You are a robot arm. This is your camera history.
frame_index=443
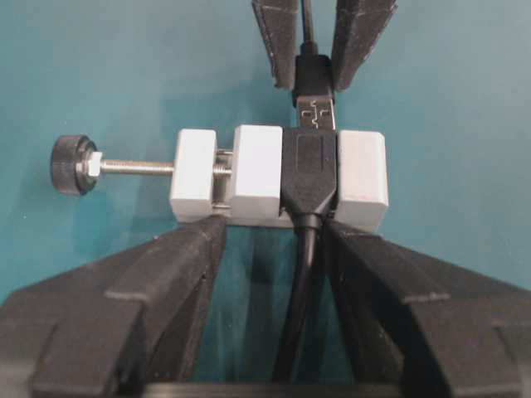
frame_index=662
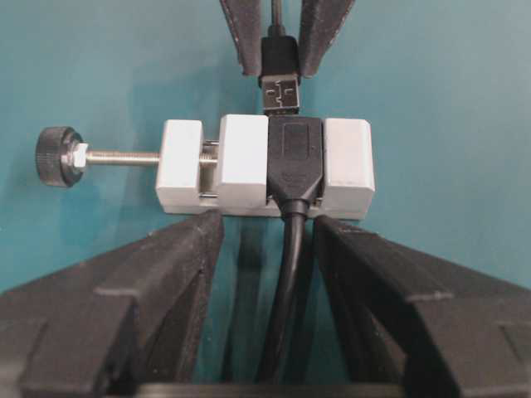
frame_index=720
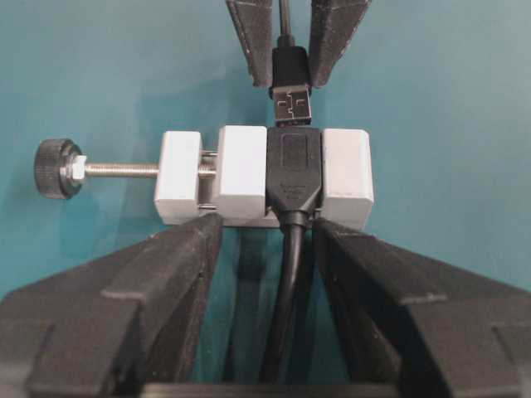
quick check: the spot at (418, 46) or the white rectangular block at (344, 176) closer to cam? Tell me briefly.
The white rectangular block at (344, 176) is closer to the camera.

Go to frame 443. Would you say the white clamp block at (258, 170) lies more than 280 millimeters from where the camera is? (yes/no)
no

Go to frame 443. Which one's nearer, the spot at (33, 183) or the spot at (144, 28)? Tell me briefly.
Should be the spot at (33, 183).

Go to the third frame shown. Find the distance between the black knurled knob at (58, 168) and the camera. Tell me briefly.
The depth is 151 millimeters.

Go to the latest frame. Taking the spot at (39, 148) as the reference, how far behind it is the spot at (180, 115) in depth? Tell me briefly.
35 millimeters, approximately.

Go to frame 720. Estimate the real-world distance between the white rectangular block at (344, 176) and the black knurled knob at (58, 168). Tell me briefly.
Around 81 millimeters, point to point.

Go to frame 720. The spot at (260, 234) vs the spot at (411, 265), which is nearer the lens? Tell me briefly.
The spot at (411, 265) is closer to the camera.

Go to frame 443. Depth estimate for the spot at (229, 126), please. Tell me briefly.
Close to 186 millimeters.

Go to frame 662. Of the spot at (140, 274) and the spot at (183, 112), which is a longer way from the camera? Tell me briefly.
Looks like the spot at (183, 112).

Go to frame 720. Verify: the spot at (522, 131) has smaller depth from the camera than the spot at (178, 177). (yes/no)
no

